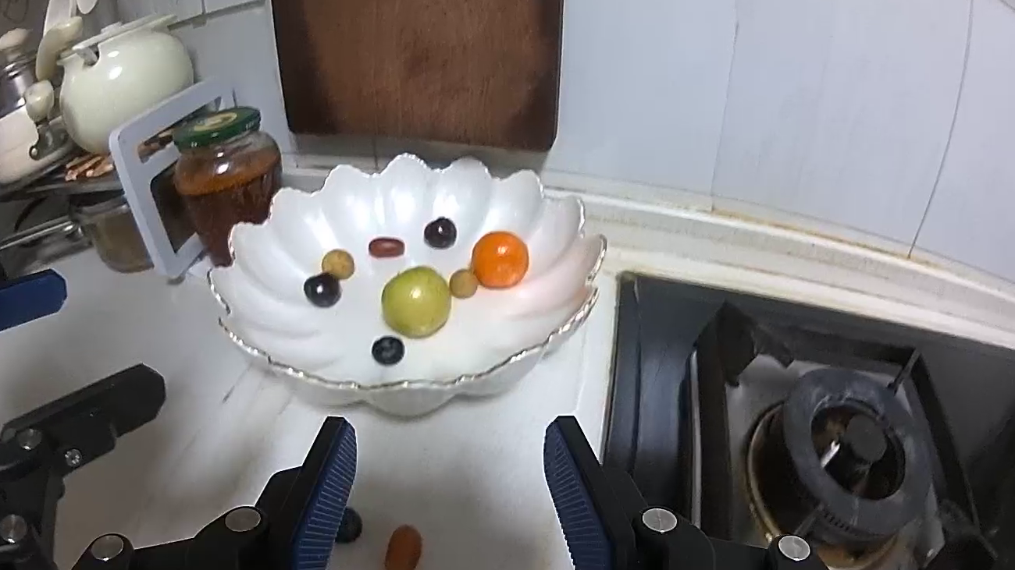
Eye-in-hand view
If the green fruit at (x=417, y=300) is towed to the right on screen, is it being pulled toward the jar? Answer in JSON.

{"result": "no"}

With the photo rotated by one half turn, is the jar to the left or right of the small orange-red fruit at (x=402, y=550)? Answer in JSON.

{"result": "right"}

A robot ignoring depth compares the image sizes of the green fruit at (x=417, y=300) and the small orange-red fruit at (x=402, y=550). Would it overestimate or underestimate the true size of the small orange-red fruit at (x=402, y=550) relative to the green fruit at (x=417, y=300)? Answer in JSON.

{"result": "overestimate"}

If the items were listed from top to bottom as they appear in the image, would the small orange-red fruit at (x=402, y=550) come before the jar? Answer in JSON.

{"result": "no"}

